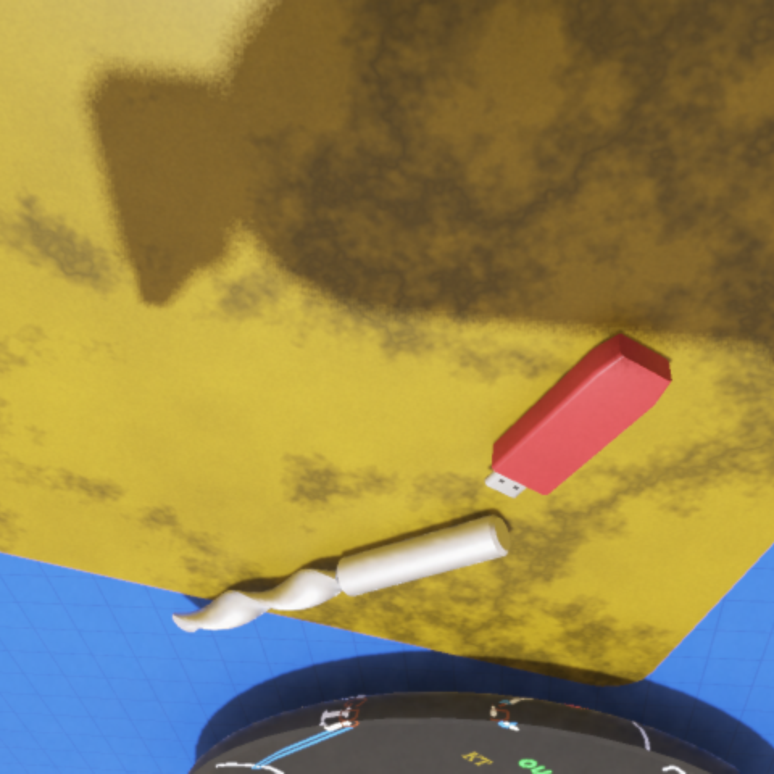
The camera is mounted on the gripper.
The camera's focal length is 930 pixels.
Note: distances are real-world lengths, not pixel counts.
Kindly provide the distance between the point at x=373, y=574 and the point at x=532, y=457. Approximately 0.06 m
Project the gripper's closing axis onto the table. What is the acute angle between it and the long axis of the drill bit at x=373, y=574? Approximately 34 degrees
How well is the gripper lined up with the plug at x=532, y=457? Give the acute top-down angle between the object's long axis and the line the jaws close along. Approximately 62 degrees
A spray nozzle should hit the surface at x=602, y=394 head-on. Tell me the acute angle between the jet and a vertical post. Approximately 0 degrees
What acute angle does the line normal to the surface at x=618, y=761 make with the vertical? Approximately 0 degrees
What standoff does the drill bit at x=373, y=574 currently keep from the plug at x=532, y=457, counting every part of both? Approximately 0.01 m
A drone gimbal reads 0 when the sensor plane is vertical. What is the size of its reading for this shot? Approximately 46 degrees
